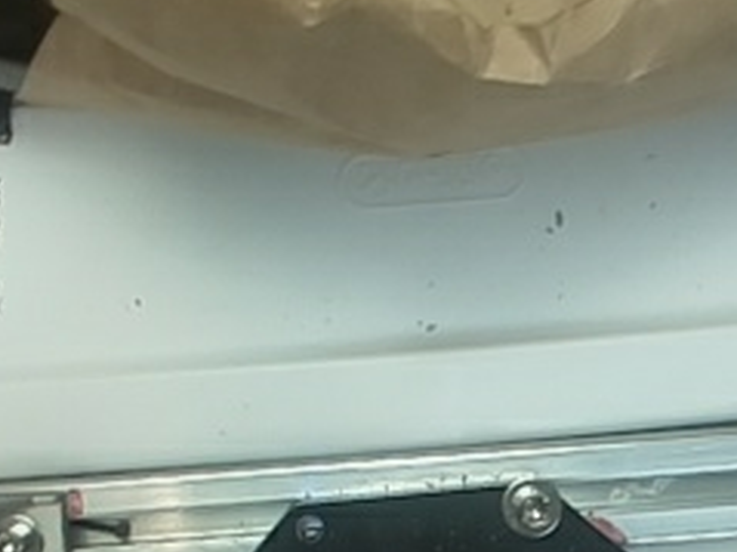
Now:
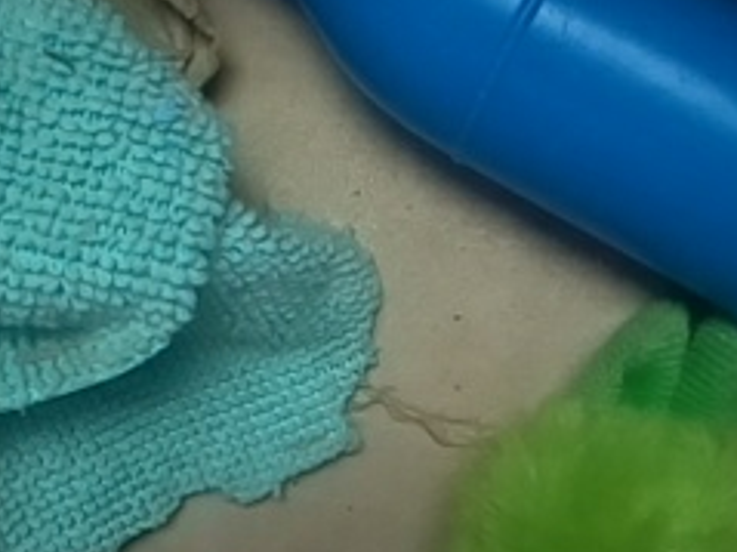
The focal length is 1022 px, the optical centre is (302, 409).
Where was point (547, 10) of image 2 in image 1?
out of view
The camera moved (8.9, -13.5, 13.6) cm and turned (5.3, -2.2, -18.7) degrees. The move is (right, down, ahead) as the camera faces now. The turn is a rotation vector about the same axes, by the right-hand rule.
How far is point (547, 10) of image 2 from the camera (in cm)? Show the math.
In image 1: out of view, so can't triangulate
Depth by eye: about 11.3 cm
